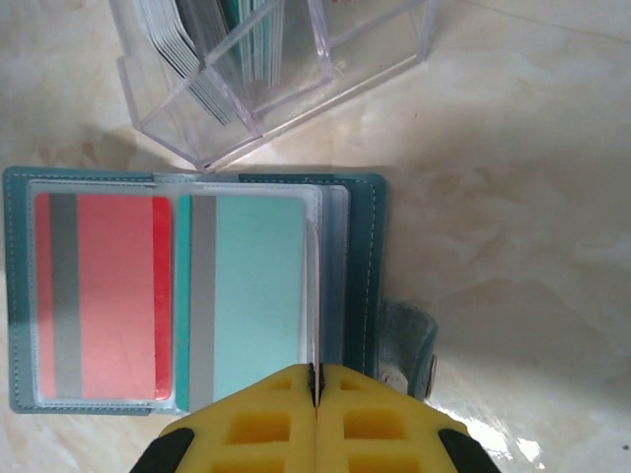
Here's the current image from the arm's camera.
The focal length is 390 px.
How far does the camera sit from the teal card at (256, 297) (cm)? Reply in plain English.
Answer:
Roughly 14 centimetres.
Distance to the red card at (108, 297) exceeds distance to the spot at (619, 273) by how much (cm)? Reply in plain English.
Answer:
by 6 centimetres
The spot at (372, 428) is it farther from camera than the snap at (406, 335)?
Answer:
no
